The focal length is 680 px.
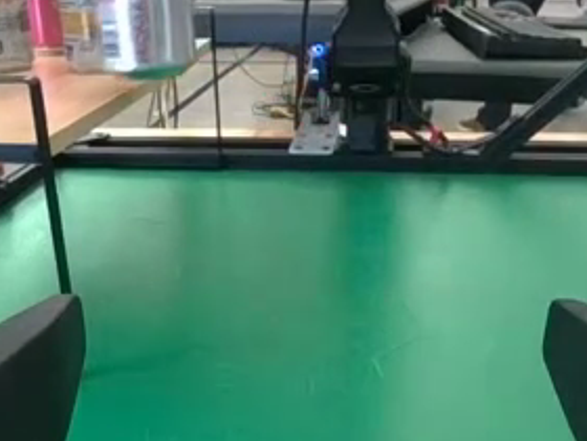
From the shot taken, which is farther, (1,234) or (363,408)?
(1,234)

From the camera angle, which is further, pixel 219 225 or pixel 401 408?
pixel 219 225

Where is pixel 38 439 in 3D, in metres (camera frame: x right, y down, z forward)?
(-0.033, 0.028, 0.087)

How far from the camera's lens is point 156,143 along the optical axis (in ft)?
2.638

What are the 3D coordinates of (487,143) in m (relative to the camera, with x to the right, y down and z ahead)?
(0.206, -0.082, 0.737)

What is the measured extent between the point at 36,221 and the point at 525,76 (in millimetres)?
699

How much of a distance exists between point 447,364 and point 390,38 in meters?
0.379

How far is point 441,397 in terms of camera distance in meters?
0.383

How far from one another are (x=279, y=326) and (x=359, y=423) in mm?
107

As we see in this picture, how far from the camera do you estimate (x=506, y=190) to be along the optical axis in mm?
685

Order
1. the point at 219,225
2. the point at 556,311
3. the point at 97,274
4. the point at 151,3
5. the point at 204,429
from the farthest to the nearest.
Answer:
the point at 219,225
the point at 97,274
the point at 151,3
the point at 204,429
the point at 556,311

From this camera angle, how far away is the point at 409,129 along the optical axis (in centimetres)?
78.8

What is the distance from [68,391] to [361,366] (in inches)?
12.93

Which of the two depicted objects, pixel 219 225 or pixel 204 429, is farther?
pixel 219 225

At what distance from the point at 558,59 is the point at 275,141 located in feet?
1.617

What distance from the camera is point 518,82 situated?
98.0 cm

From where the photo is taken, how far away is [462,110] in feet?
3.333

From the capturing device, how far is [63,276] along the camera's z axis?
37.4 cm

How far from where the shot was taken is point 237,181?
2.356 feet

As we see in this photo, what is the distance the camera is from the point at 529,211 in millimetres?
631

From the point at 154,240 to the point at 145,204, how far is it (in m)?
0.091

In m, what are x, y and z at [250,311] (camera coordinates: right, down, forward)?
(-0.030, 0.063, 0.470)

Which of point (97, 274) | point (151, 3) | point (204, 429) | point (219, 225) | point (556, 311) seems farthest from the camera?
point (219, 225)
